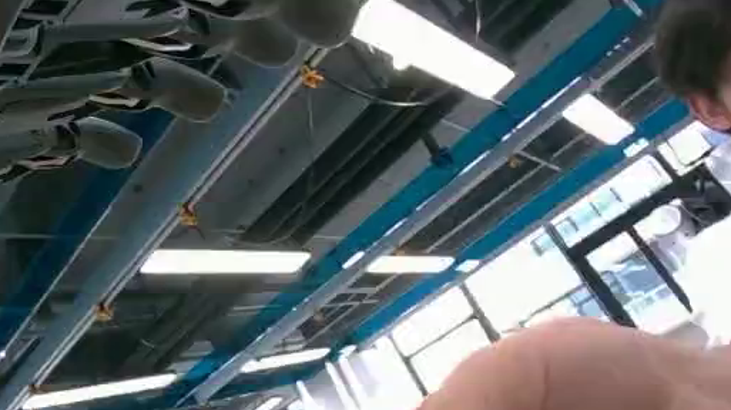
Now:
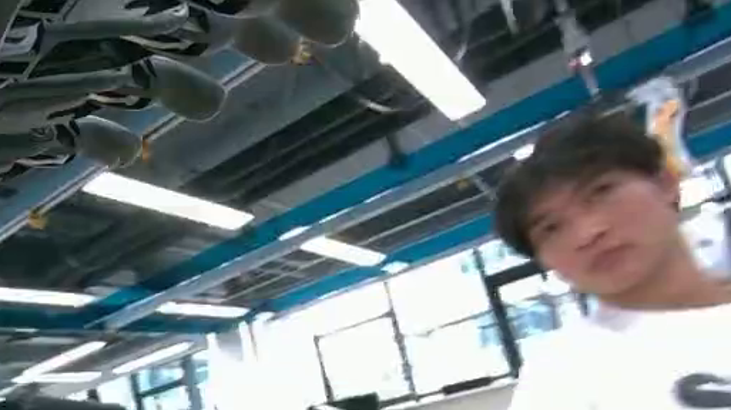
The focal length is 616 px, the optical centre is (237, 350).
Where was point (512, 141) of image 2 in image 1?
[553, 104]
